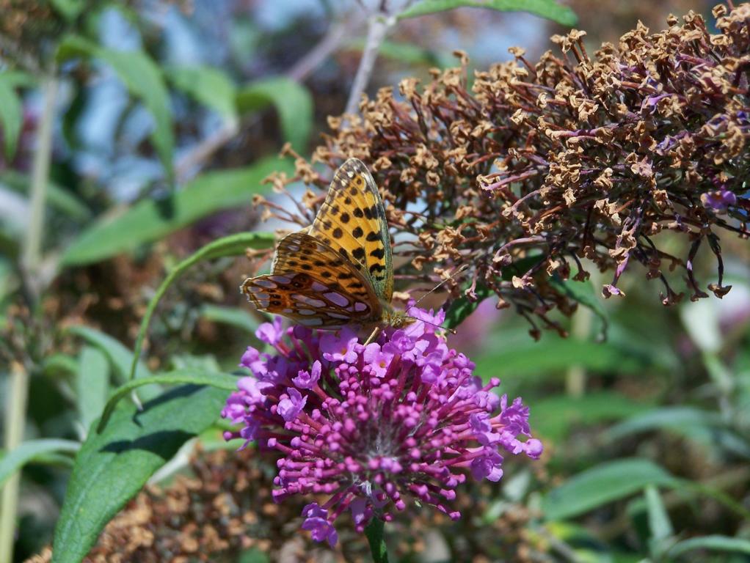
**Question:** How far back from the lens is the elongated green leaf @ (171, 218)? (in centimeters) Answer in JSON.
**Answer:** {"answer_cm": 28}

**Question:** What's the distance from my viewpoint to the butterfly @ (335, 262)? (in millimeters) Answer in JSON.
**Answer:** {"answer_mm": 180}

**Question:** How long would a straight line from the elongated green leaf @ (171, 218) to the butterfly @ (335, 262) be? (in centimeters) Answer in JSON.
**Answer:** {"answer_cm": 11}

